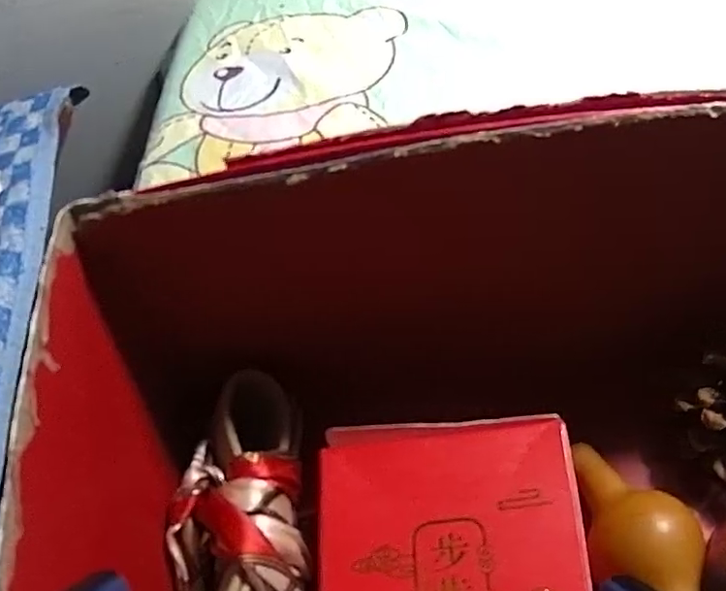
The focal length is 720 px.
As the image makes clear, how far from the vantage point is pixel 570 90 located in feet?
1.335

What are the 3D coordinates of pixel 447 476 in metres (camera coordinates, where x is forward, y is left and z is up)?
(0.217, -0.026, -0.055)

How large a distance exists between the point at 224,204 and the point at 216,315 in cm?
4.8

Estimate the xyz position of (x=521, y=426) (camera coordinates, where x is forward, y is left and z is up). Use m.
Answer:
(0.222, -0.050, -0.041)

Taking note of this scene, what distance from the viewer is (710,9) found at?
0.454m

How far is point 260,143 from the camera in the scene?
419 millimetres

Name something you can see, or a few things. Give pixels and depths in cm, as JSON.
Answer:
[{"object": "yellow gourd", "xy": [639, 524], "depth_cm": 20.6}, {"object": "open red cardboard box", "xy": [444, 172], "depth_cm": 19.9}]

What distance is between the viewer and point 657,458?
0.252 meters

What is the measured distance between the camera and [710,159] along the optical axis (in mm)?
199

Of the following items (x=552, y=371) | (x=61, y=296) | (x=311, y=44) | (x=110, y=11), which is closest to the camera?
(x=61, y=296)

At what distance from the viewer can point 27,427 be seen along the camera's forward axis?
0.156 m

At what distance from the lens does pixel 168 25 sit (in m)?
0.593

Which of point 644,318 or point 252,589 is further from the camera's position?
point 644,318

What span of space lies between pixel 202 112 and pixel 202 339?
10.08 inches

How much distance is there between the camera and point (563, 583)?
0.188 metres

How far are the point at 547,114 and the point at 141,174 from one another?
0.297m

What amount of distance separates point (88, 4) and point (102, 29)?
0.029 m

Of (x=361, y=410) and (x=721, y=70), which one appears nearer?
(x=361, y=410)
